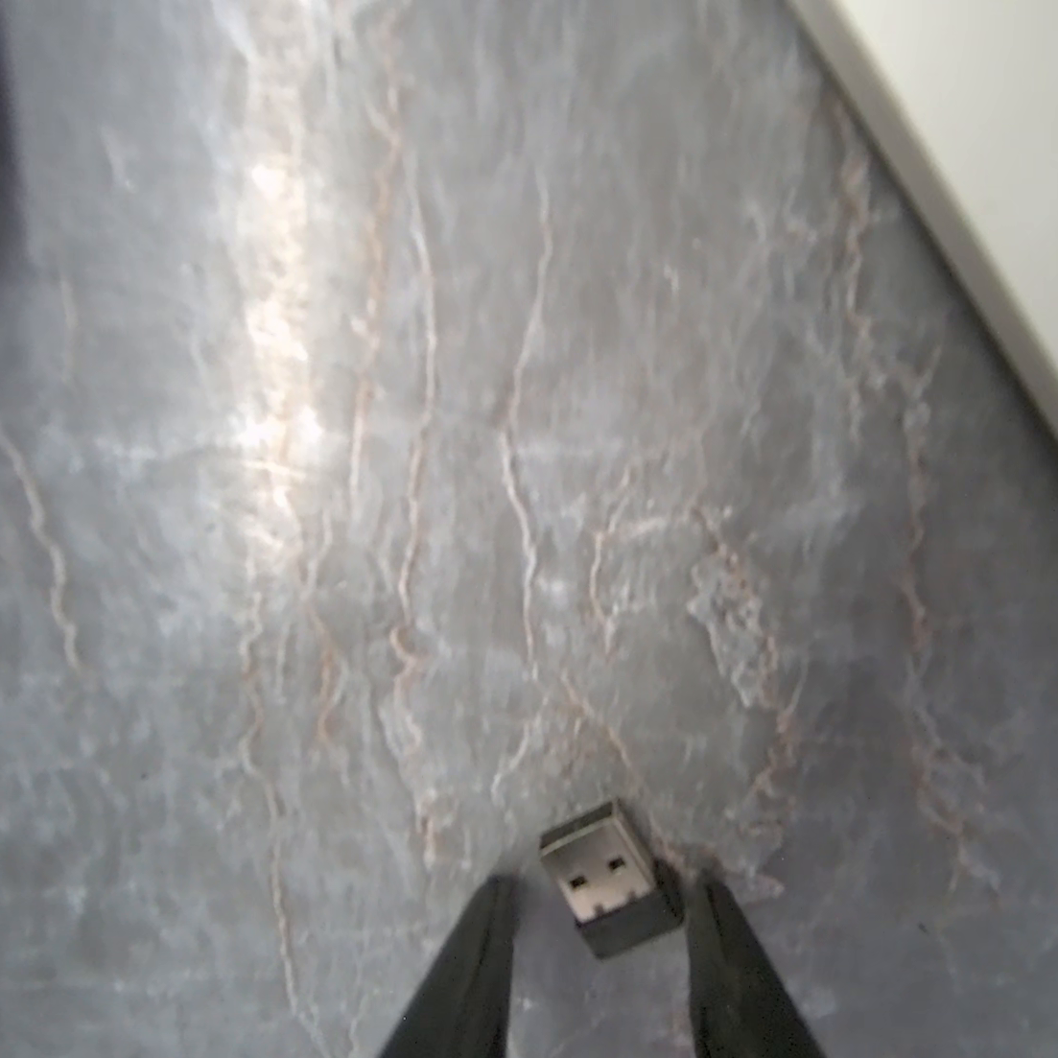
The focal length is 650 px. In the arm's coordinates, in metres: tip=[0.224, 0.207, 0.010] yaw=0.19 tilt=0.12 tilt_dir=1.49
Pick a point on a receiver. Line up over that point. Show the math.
Receiver: pixel (610, 894)
Where the gripper would land: (598, 927)
Gap right in the image ≈ 0.002 m
Gap up in the image ≈ 0.008 m
Image right, in the arm's axes = (cos(yaw), sin(yaw)) = (cos(0.19), sin(0.19)) = (0.982, 0.189)
Image up, in the arm's axes = (-sin(yaw), cos(yaw)) = (-0.189, 0.982)
Move = gap right × image right + gap up × image up = 0.002 × (0.982, 0.189) + 0.008 × (-0.189, 0.982) = (0.000, 0.008) m
Goal = tip + move = (0.224, 0.207) + (0.000, 0.008) = (0.224, 0.215) m
Length of the move = √(0.000² + 0.008²) = 0.008 m
Already lined up (within 0.02 m)? 0.008 < 0.02, so yes
